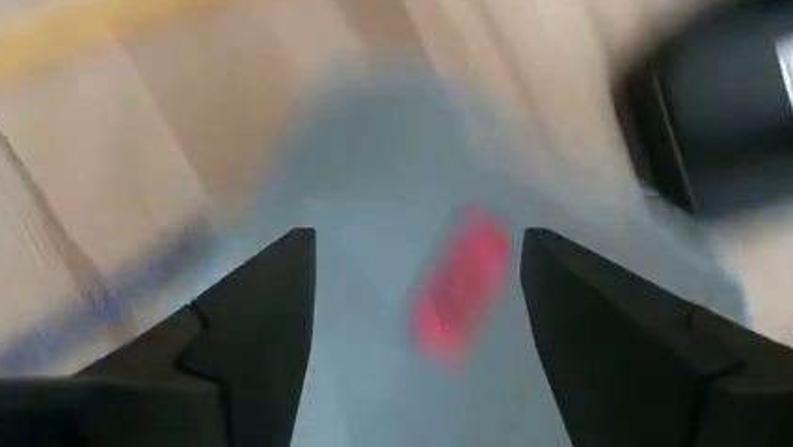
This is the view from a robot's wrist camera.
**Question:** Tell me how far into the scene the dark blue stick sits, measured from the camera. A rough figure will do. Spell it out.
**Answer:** twenty centimetres

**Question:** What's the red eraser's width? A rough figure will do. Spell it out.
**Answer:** three centimetres

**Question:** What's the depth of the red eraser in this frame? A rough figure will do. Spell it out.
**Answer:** twenty-three centimetres

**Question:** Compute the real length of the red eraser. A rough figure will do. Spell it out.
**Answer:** six centimetres

